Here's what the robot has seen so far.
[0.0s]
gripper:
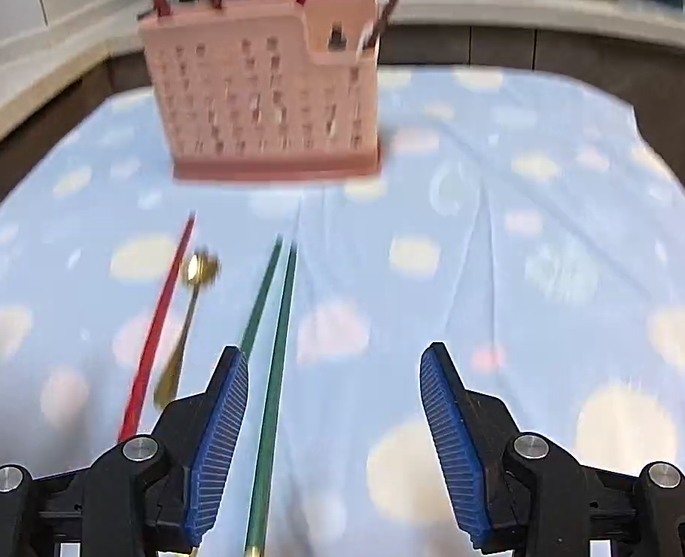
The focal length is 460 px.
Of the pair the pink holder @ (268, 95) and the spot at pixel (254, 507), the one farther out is the pink holder @ (268, 95).
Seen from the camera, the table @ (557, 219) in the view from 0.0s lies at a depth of 32.1 cm.
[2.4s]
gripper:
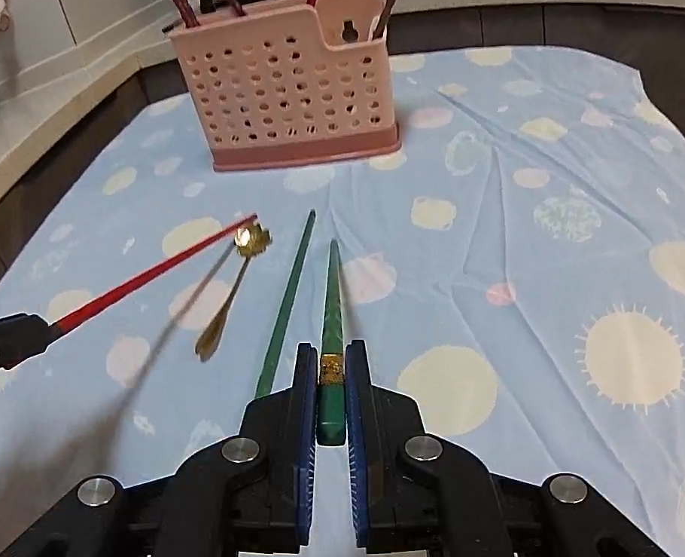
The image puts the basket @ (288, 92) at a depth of 37.2 cm.
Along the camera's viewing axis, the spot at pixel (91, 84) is 67.6 cm out.
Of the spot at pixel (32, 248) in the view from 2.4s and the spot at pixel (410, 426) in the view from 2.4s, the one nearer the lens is the spot at pixel (410, 426) in the view from 2.4s.
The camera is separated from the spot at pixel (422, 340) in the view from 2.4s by 25.7 cm.
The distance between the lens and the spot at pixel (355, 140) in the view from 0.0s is 35.6 cm.
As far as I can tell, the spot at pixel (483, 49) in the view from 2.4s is 53.1 cm from the camera.
